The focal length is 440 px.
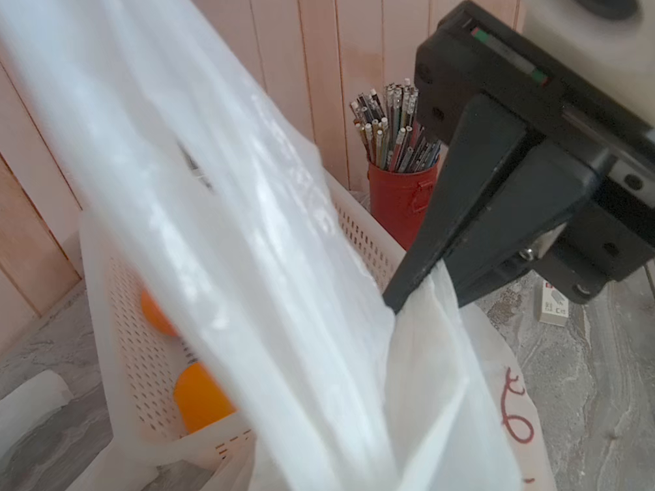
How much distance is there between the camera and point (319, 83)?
2.240ft

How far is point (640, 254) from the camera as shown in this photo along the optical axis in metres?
0.132

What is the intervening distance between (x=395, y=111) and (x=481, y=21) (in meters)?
0.379

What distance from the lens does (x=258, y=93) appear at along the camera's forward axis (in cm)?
6.9

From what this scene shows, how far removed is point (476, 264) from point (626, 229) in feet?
0.180

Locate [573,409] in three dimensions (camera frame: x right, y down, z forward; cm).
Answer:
(24.2, 15.2, 39.1)

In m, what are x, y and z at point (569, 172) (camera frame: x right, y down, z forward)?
(0.069, -0.020, 0.114)

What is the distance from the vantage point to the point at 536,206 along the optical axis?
0.117 meters

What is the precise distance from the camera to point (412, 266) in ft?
0.412

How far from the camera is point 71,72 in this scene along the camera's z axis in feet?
0.183

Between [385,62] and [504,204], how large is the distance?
0.562 m

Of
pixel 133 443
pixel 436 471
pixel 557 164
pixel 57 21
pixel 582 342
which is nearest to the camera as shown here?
pixel 57 21

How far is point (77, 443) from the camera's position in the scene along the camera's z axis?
45.2 cm

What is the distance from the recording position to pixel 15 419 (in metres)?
0.464

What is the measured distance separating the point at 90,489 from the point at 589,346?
48.5 centimetres

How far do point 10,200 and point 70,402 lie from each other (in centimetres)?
22.2

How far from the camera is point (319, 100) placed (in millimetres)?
698

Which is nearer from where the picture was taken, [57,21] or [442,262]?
[57,21]

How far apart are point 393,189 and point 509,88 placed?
410 mm

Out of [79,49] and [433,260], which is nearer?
[79,49]

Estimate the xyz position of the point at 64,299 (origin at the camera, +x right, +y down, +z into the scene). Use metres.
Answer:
(-0.315, 0.063, 0.621)

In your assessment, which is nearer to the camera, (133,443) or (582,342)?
(133,443)

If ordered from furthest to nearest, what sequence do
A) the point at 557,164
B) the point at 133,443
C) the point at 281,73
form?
the point at 281,73
the point at 133,443
the point at 557,164
